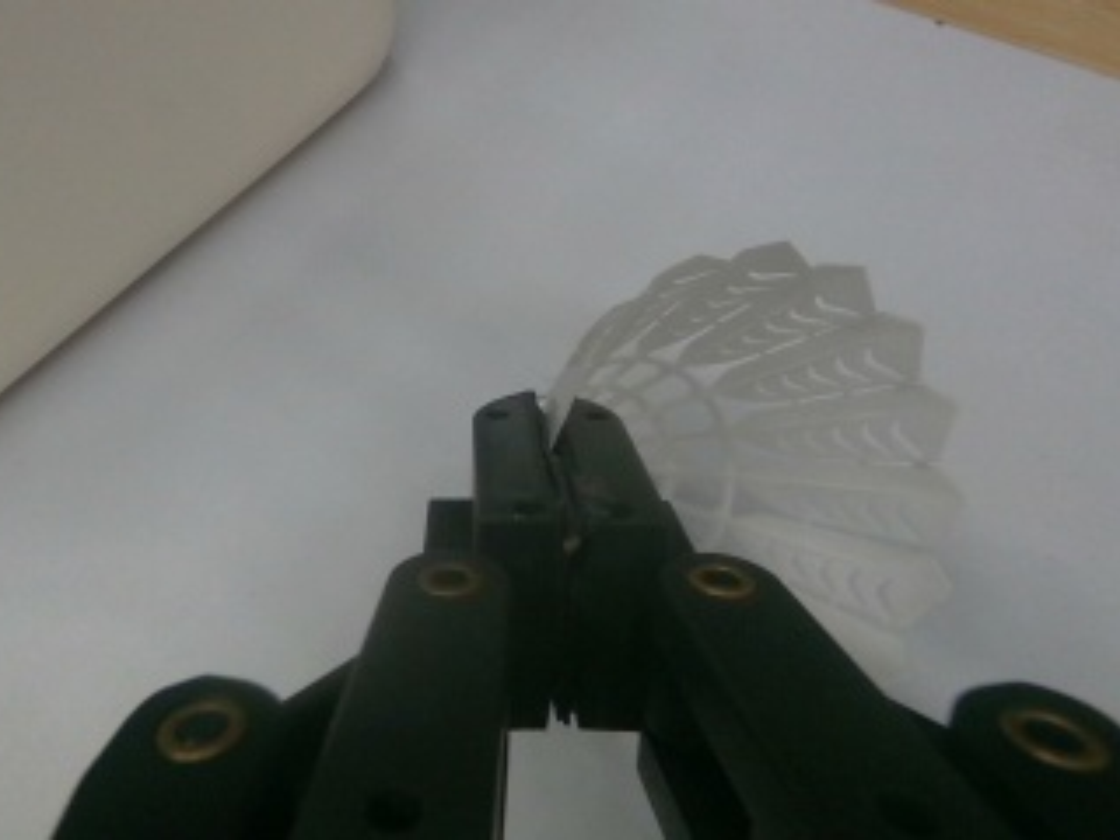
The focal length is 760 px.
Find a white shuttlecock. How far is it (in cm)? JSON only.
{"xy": [750, 365], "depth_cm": 14.1}
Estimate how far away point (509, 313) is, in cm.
20.9
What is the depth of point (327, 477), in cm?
19.0
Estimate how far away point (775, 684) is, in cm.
5.9
